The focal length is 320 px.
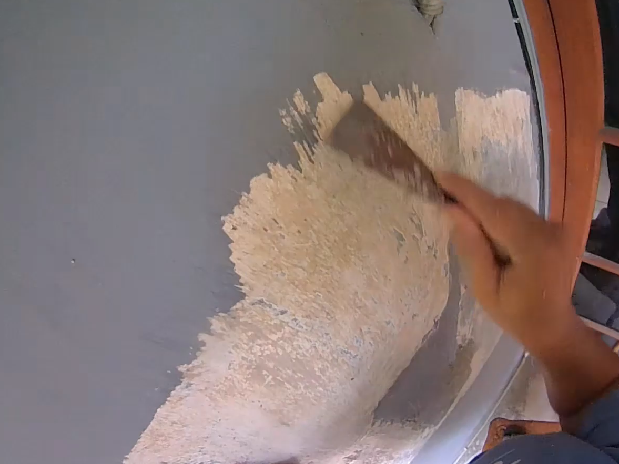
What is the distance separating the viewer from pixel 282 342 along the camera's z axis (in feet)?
0.706

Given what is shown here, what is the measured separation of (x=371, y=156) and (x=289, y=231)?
2.57 inches

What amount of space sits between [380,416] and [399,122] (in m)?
0.351

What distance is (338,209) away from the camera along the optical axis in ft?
0.699

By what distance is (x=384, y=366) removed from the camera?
318mm

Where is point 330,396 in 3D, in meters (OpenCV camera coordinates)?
(0.020, 0.154, 0.274)

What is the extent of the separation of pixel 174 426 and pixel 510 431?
1.327m

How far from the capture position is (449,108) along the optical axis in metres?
0.265

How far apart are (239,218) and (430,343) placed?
0.318 metres

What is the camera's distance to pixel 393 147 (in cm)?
18.6

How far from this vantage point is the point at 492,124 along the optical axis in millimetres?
330

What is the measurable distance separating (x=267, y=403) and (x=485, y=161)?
0.344 m

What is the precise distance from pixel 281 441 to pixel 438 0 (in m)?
0.394

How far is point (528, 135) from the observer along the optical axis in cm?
43.0

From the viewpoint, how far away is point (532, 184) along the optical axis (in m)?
0.503

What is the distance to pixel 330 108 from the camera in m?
0.185

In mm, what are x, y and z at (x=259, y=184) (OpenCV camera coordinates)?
(-27, -26, 172)

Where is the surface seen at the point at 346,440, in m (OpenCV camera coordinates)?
(0.045, 0.249, 0.327)
